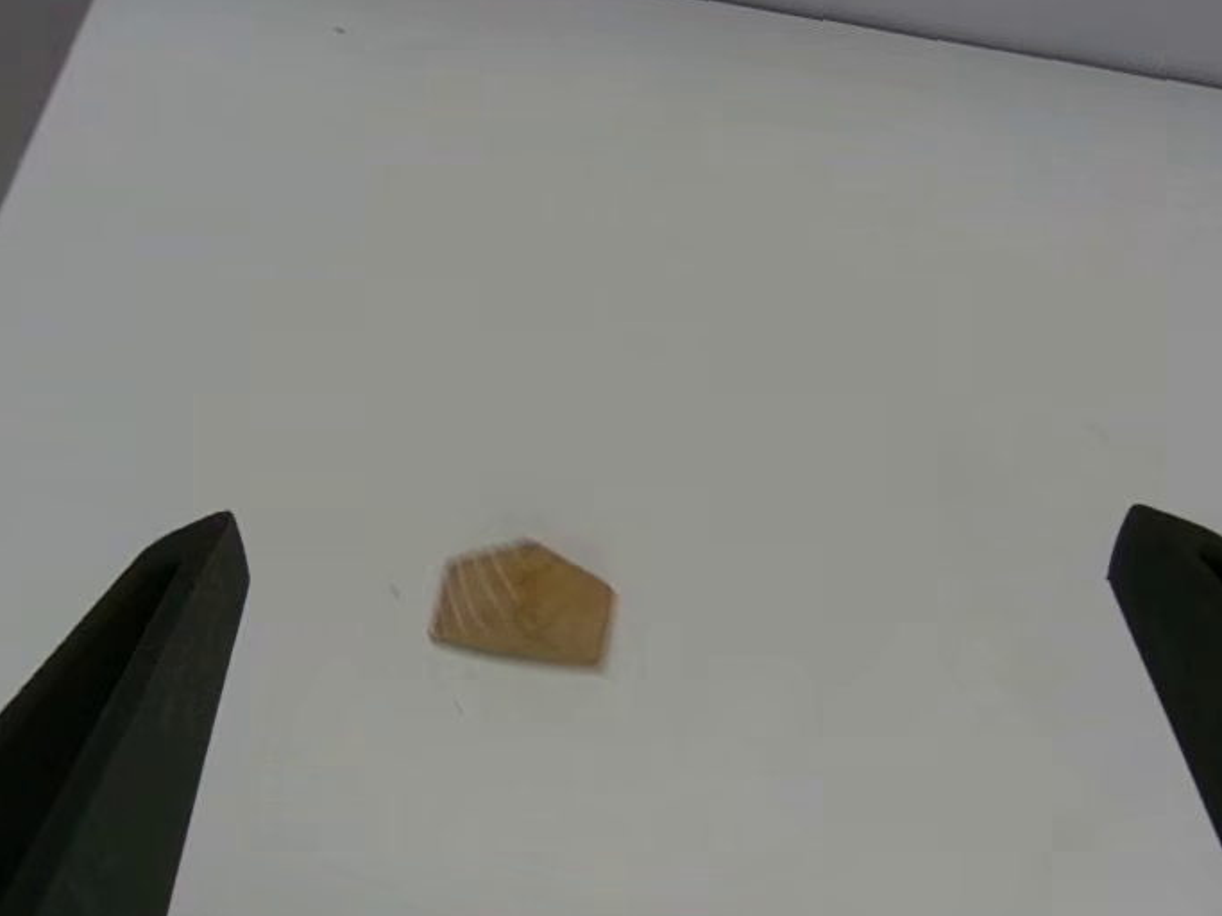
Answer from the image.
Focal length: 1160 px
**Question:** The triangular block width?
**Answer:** 3.3 centimetres.

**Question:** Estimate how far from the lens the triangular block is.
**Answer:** 30.0 centimetres.

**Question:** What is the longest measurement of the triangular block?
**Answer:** 4.9 centimetres.

